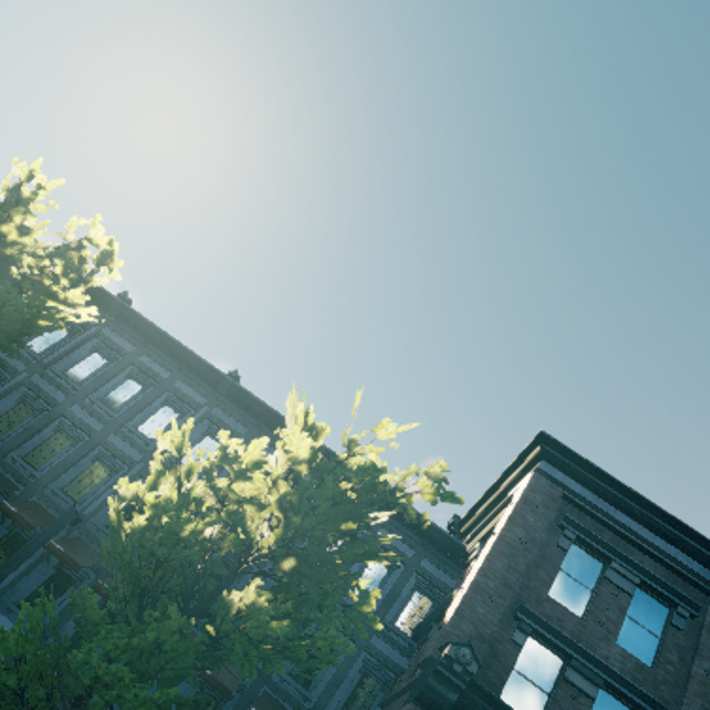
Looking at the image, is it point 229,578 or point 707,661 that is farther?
point 707,661

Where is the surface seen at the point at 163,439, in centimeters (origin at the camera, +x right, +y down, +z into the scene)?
(-360, 163, 1098)

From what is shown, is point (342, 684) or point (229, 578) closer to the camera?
point (229, 578)

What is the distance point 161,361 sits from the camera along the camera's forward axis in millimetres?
20559

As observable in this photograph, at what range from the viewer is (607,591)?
1435 centimetres

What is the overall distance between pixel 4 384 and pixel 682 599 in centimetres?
2001

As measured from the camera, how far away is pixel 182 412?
19510mm

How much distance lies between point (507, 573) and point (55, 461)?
43.0ft

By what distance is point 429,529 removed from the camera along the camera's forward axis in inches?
721

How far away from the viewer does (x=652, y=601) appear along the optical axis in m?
14.7

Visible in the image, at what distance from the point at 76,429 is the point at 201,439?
381 centimetres

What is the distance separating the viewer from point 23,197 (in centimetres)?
1468

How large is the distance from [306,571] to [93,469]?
33.1ft

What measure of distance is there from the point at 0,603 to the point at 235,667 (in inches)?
247

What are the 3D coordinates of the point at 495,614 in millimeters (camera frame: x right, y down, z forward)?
(3111, 5813, 12900)

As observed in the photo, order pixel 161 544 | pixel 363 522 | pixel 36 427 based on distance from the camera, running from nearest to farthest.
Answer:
pixel 161 544 → pixel 363 522 → pixel 36 427

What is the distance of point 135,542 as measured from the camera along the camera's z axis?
8822mm

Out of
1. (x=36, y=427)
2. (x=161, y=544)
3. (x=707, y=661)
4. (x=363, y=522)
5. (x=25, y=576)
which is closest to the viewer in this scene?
(x=161, y=544)

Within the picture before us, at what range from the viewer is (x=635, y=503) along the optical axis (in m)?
15.8

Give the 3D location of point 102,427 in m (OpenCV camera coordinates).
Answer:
(-7.88, 2.35, 18.21)

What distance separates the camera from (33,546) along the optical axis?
14.6 metres

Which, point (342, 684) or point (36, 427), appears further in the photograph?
point (36, 427)

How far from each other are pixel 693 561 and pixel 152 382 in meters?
16.7
